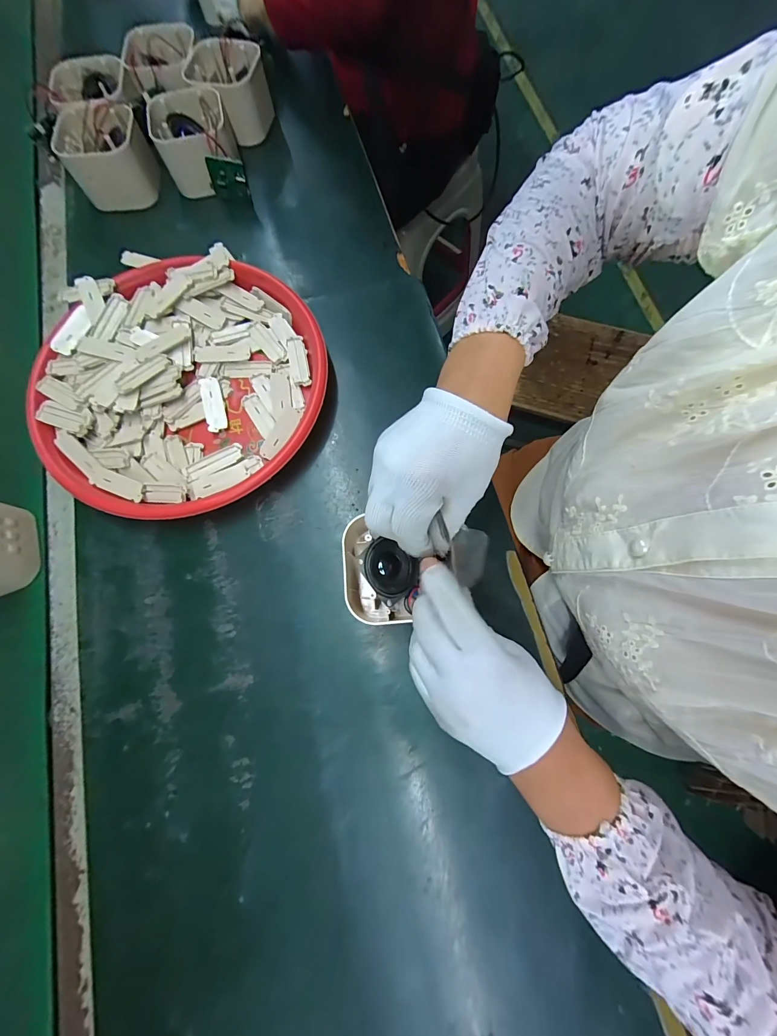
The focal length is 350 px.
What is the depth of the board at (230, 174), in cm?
43.4
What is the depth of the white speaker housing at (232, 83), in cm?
46.4
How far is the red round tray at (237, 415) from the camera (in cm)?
36.9
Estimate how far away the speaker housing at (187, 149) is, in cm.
44.2
